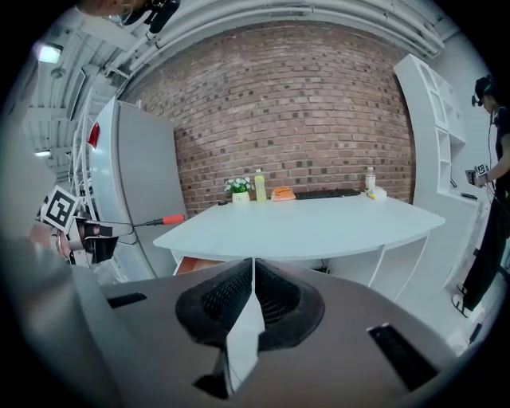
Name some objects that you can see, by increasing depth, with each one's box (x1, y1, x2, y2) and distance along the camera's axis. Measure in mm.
- black keyboard: [294, 189, 360, 200], 703 mm
- orange cloth: [271, 187, 296, 202], 772 mm
- green bottle: [254, 169, 266, 202], 784 mm
- white flower pot: [232, 191, 250, 204], 829 mm

